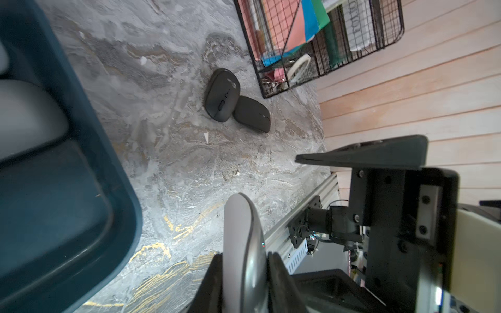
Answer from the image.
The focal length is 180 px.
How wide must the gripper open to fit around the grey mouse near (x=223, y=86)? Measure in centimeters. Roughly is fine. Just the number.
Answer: 6
